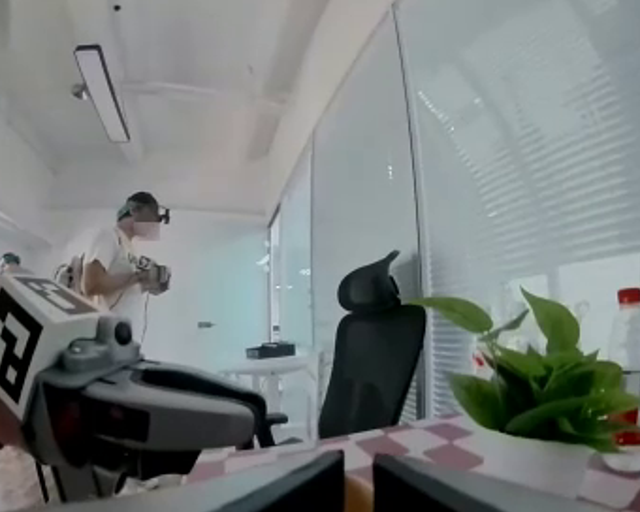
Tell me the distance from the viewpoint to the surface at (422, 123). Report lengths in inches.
35.3
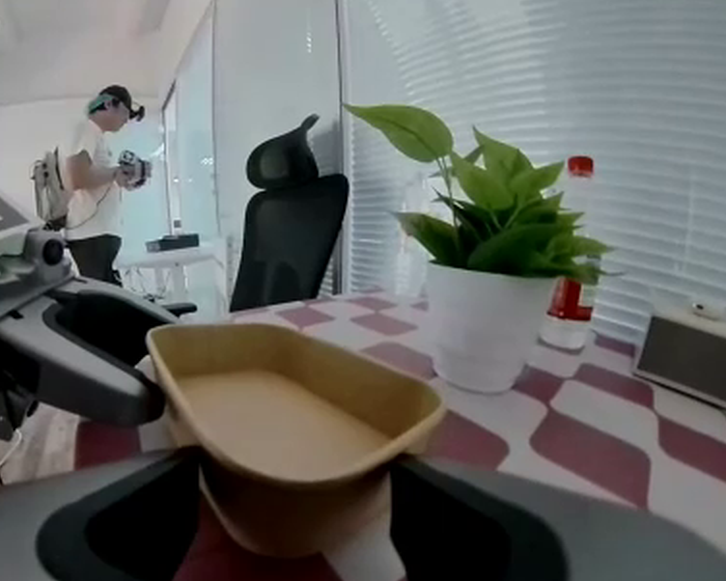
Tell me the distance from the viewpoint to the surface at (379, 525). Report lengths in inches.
4.7
